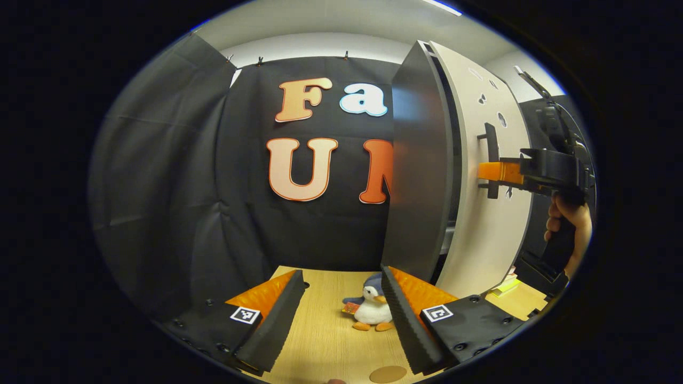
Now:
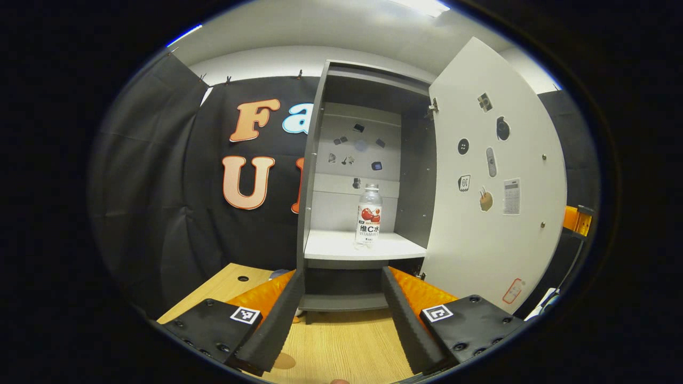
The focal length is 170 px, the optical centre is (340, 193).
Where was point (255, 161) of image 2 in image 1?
[312, 143]
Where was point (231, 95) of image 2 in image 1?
[267, 75]
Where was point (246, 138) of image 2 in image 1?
[297, 118]
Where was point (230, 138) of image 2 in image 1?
[276, 118]
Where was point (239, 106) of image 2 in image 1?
[281, 85]
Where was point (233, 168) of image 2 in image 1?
[282, 153]
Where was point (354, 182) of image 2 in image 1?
hidden
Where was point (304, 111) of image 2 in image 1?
[362, 91]
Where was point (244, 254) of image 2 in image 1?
[298, 255]
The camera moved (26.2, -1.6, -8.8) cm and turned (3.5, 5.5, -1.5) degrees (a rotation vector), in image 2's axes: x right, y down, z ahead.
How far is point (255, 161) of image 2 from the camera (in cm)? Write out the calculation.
Match in image 1: (312, 143)
Lens distortion: too large to triangulate
Estimated depth ≈ 82.4 cm
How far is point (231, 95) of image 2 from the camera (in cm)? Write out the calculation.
Match in image 1: (267, 75)
Lens distortion: too large to triangulate
Estimated depth ≈ 78.2 cm
